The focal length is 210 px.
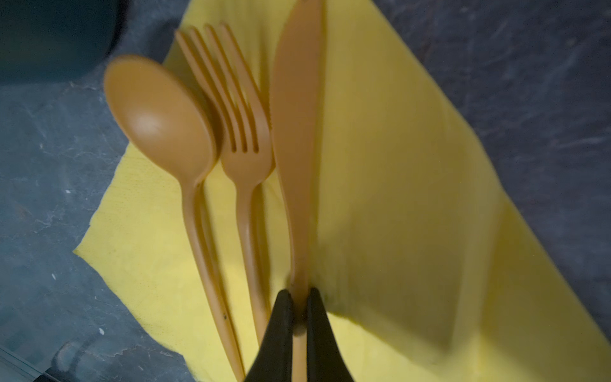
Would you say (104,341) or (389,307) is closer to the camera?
(389,307)

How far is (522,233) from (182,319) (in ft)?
0.553

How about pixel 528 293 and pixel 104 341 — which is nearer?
pixel 528 293

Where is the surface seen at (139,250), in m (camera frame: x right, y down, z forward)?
(-0.094, 0.037, 0.125)

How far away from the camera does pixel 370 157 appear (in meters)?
0.068

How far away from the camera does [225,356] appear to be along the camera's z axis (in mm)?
131

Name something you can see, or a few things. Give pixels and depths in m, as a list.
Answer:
- knife (294, 115): 0.068 m

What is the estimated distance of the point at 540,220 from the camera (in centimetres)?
6.2

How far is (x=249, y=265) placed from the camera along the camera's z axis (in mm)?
92

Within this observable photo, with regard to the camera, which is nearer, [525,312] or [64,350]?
[525,312]

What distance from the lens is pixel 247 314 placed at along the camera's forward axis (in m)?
0.113

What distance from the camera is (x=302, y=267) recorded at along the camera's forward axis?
83mm

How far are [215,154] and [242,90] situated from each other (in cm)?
2.4

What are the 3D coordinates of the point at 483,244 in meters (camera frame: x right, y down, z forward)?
(0.056, 0.018, 0.065)

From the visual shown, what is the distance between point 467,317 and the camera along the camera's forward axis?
0.074m

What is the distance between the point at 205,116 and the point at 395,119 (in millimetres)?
60

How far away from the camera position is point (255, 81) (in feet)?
0.234

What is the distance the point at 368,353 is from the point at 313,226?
0.200 ft
